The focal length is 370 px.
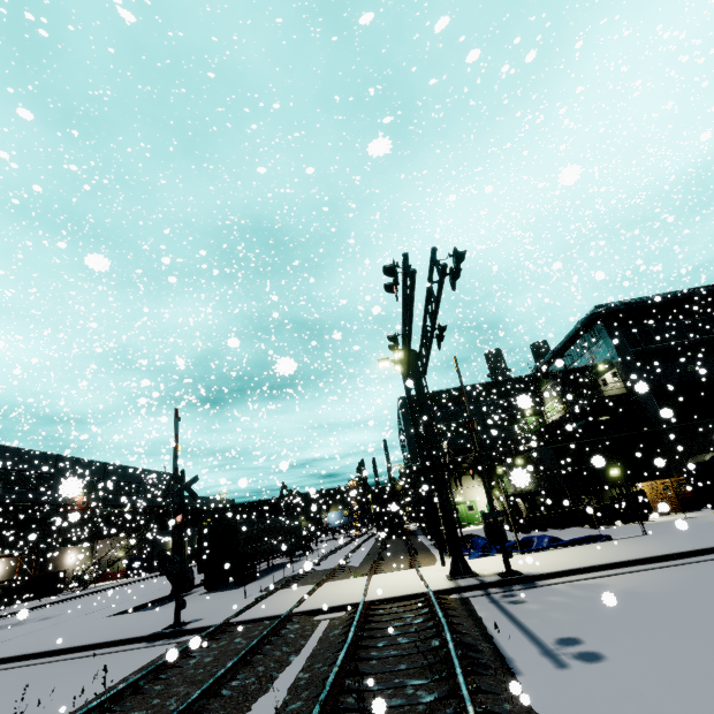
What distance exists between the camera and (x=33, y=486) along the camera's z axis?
137ft

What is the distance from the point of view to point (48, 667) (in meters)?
11.2

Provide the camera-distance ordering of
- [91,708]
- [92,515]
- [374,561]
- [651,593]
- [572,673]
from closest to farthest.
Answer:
[572,673] → [91,708] → [651,593] → [374,561] → [92,515]

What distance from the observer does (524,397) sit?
4.60 m

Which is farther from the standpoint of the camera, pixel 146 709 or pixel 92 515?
pixel 92 515

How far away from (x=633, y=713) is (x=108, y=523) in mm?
63086

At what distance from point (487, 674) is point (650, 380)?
28514 mm

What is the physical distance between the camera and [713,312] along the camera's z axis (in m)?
27.9

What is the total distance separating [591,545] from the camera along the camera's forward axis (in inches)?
594

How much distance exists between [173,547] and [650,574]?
49.6 feet

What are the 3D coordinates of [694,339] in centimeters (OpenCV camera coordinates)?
(2543, -133, 2750)

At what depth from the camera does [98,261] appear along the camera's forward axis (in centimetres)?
242

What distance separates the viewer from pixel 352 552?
28.9 meters

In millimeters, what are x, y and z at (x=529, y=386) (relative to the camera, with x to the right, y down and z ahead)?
(20446, 3497, 43516)

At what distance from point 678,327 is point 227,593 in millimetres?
36774

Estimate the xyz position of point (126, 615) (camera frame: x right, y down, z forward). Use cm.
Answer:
(-1042, 1169, 1677)

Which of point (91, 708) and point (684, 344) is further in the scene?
point (684, 344)

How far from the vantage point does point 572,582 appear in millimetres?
11017

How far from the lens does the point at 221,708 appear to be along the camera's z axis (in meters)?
6.34

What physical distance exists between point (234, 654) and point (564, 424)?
35770 millimetres

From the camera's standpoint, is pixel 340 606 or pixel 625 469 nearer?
pixel 340 606

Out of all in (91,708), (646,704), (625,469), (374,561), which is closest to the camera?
(646,704)

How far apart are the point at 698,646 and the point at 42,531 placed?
185ft
